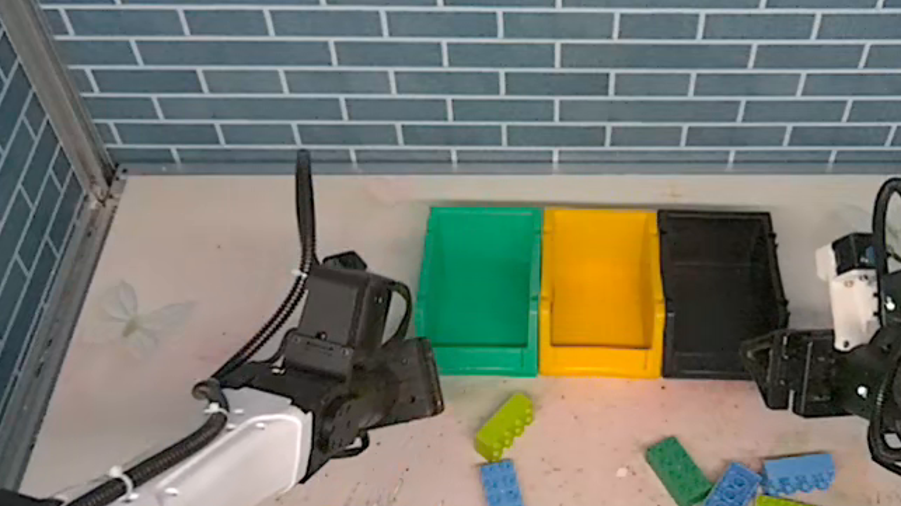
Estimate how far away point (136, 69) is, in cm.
115.9
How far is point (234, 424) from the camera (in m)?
0.606
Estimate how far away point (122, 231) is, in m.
1.183
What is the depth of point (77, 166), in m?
1.234
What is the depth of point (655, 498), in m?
0.969
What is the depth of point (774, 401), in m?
0.842
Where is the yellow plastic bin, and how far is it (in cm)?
(601, 264), 112.9 cm
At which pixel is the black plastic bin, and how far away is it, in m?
(740, 331), 0.905 m
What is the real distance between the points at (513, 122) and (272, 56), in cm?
28.1
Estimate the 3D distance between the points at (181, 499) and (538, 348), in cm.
51.5
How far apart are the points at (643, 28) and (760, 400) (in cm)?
45.7
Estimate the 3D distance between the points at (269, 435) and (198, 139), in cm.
71.9
